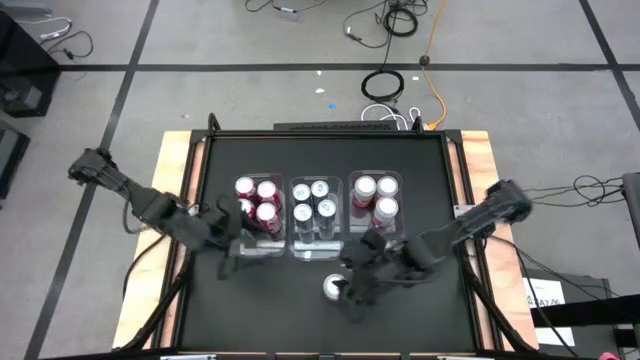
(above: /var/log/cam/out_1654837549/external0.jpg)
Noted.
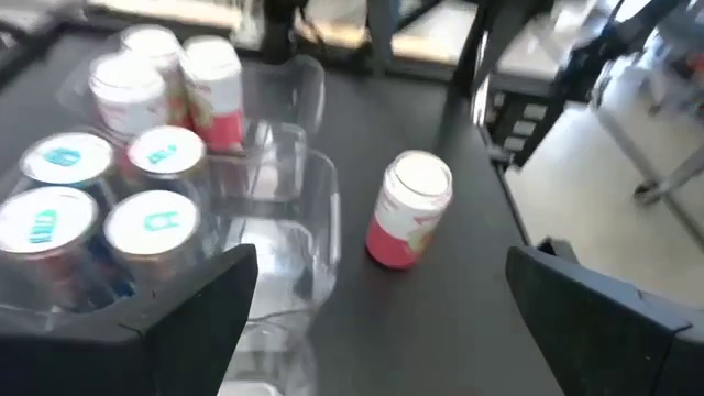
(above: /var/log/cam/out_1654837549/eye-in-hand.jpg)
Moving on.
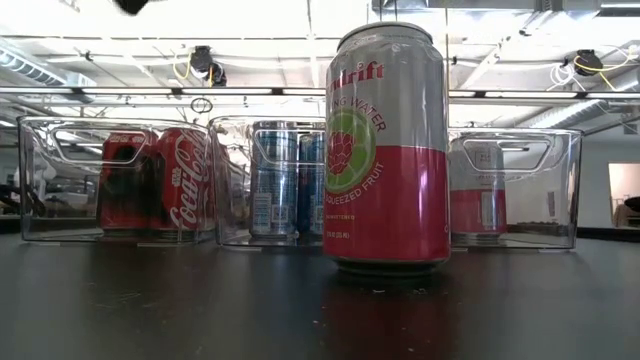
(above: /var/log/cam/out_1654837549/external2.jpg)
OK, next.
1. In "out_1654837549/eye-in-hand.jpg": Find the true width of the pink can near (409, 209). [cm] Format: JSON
{"result_cm": 6.1}
